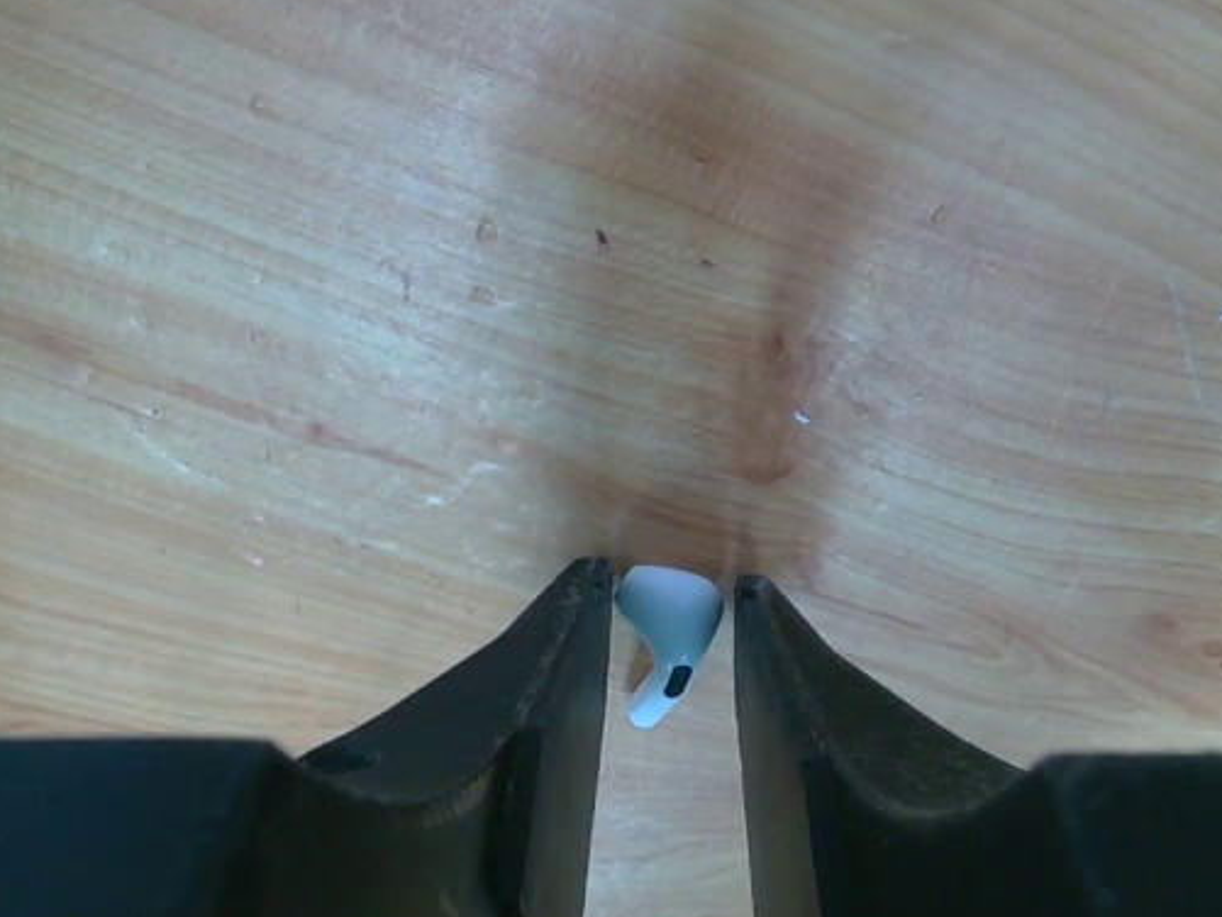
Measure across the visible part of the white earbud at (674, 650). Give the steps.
Real size ≈ 2.2 cm
Endpoints: (666, 568), (680, 697)
Apparent size = √((680 − 666)² + (697 − 568)²) = 130 px
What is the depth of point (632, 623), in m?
0.152
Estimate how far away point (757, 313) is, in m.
0.130
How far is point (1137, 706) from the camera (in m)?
0.163
